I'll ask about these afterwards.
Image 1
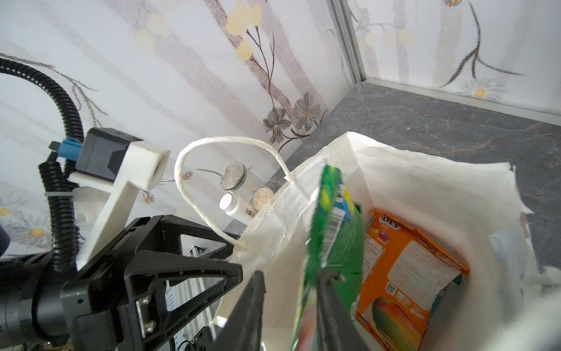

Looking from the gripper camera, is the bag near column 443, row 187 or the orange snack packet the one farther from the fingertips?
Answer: The orange snack packet
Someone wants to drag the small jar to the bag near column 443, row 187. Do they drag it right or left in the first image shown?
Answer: Right
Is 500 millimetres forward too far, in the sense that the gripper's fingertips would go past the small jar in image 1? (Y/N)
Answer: Y
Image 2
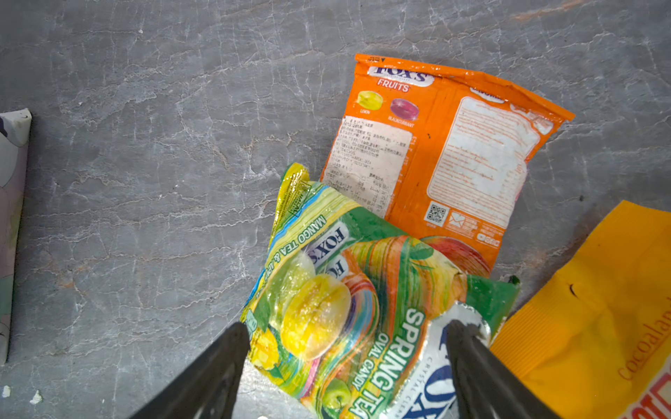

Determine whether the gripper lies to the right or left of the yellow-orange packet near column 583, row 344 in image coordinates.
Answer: Left
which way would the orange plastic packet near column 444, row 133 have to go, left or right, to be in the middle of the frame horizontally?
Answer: Left
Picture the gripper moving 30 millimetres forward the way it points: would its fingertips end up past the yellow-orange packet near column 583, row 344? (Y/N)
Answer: Y
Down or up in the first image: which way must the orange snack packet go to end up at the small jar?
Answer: Up
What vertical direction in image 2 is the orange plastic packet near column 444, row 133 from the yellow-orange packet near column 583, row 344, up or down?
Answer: Up
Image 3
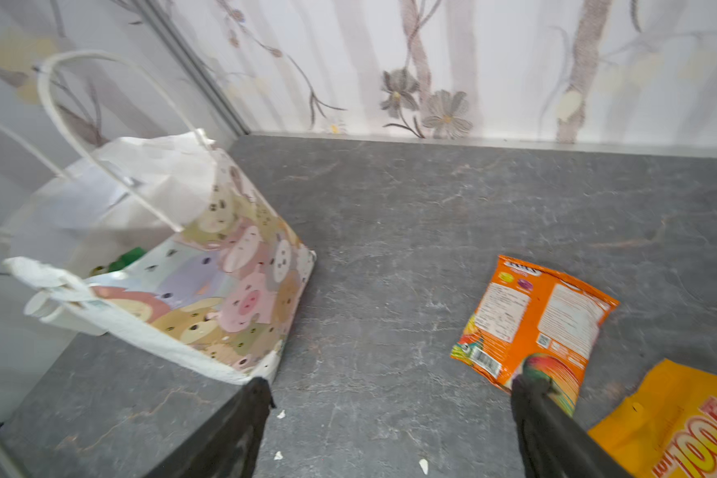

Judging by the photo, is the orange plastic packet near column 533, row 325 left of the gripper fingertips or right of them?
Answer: Right
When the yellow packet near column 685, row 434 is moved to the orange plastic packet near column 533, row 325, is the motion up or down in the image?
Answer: Up
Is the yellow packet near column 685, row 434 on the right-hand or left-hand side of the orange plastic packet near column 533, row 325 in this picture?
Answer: Right
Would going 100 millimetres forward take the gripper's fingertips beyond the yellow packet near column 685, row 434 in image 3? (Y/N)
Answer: Y
